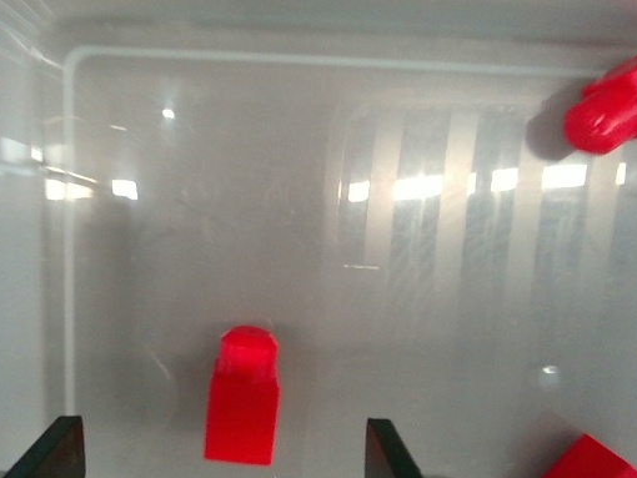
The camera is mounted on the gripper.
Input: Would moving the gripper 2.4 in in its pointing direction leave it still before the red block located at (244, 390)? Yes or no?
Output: no
